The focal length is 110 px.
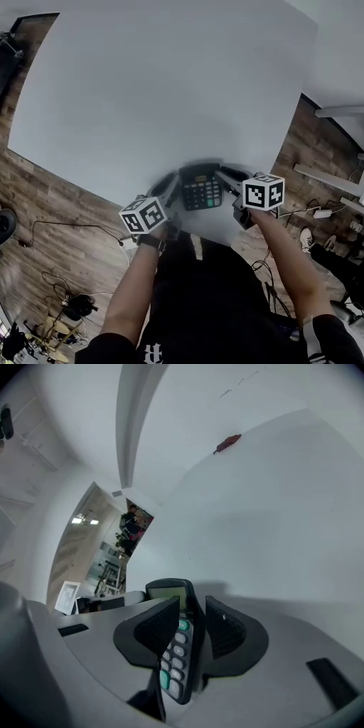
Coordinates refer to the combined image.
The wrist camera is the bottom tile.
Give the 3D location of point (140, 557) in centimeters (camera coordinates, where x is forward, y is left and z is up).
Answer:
(52.3, 21.0, -5.9)

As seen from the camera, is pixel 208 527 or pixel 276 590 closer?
pixel 276 590

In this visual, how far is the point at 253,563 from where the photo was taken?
10.8 centimetres

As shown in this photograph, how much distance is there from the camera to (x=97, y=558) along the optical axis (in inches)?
168.18

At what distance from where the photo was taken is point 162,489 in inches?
55.95

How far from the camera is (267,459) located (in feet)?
0.533

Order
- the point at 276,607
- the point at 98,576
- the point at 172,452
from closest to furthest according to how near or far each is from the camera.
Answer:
the point at 276,607
the point at 172,452
the point at 98,576

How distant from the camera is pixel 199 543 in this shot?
0.207m

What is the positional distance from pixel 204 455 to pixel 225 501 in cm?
69.1

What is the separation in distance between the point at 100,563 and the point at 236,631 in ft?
19.055

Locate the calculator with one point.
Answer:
(174,659)

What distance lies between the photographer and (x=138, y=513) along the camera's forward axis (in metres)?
2.838

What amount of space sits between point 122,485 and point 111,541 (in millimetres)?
3862

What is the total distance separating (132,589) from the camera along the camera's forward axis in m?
0.383

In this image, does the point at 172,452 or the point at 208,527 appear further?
the point at 172,452

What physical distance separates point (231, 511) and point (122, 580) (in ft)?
15.514

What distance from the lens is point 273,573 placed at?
0.086 m

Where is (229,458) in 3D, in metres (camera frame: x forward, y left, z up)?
(0.317, -0.179, 0.335)
